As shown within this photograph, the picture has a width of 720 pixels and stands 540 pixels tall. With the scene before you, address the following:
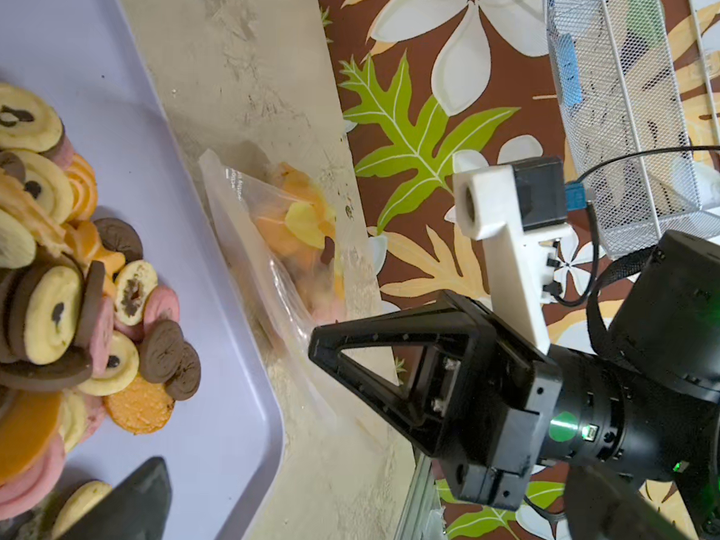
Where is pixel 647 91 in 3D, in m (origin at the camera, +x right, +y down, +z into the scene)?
(0.333, -0.193, 0.453)

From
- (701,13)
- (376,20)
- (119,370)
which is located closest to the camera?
(119,370)

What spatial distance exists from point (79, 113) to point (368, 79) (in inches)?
17.22

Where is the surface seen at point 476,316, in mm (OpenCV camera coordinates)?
(60, 22, 209)

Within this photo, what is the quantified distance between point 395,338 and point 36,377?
0.452 feet

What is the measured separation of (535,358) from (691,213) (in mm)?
429

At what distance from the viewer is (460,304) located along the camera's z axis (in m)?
0.222

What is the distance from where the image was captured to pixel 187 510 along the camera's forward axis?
9.27 inches

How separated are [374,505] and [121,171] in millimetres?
411

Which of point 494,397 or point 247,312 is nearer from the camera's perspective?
point 494,397

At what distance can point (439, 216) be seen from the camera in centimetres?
58.0

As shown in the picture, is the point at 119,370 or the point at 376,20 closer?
the point at 119,370

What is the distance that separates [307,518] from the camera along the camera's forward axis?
34.7 centimetres

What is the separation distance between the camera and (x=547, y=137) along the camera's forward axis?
1.653ft

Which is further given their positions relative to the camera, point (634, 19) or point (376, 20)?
point (376, 20)

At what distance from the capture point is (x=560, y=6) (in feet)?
1.225

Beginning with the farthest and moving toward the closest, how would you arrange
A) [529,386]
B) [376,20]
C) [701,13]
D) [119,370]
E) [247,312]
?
[376,20], [701,13], [247,312], [119,370], [529,386]

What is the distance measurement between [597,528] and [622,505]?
0.036ft

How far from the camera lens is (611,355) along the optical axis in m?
0.220

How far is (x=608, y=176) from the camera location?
0.488 metres

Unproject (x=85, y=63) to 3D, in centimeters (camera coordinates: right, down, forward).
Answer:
(-14.0, -9.9, 20.8)

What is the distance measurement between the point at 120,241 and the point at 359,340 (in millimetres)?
127

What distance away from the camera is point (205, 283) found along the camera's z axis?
0.873 feet
